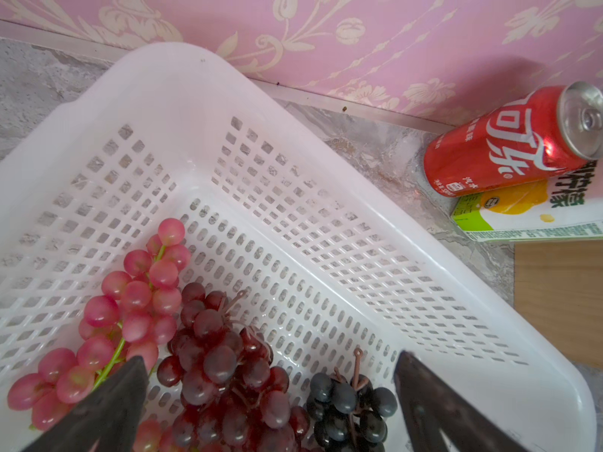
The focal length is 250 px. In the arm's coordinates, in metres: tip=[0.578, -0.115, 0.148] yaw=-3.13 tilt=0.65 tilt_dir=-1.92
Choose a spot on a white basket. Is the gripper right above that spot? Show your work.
White basket: at (173, 142)
Going straight down, the gripper lands at: (234, 306)
Gap right in the image: about -0.048 m
Gap up in the image: about 0.108 m
Image right, in the arm's axes = (cos(yaw), sin(yaw)) = (cos(-3.13), sin(-3.13)) = (-1.000, -0.012)
Image up, in the arm's axes = (-sin(yaw), cos(yaw)) = (0.012, -1.000)
Move = gap right * image right + gap up * image up = -0.048 * (-1.000, -0.012) + 0.108 * (0.012, -1.000) = (0.049, -0.107) m
Target = tip + move = (0.578, -0.115) + (0.049, -0.107) = (0.627, -0.222) m
Length of the move = sqrt(0.049^2 + (-0.107)^2) = 0.118 m
Lined up (within 0.02 m)? 0.118 >= 0.02, so no
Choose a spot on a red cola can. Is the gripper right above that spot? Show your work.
Red cola can: at (537, 138)
Going straight down, the gripper lands at: (234, 306)
Gap right in the image: about 0.200 m
Gap up in the image: about 0.117 m
Image right, in the arm's axes = (cos(yaw), sin(yaw)) = (cos(-3.13), sin(-3.13)) = (-1.000, -0.012)
Image up, in the arm's axes = (-sin(yaw), cos(yaw)) = (0.012, -1.000)
Move = gap right * image right + gap up * image up = 0.200 * (-1.000, -0.012) + 0.117 * (0.012, -1.000) = (-0.199, -0.119) m
Target = tip + move = (0.578, -0.115) + (-0.199, -0.119) = (0.379, -0.234) m
Length of the move = sqrt((-0.199)^2 + (-0.119)^2) = 0.232 m
Lined up (within 0.02 m)? 0.232 >= 0.02, so no
